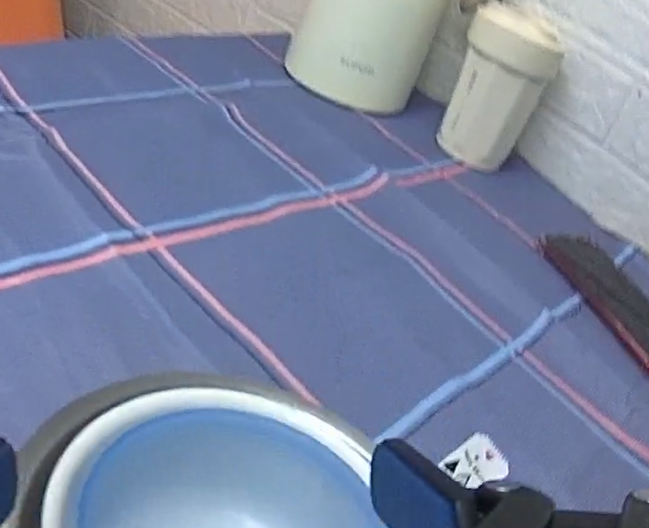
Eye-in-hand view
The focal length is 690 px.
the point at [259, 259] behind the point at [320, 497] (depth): 158 mm
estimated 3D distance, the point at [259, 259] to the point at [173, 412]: 182 mm
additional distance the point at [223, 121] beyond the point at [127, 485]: 314 mm
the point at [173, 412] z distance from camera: 220 mm
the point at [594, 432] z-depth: 375 mm
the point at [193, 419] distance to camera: 224 mm
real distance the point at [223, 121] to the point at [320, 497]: 357 mm
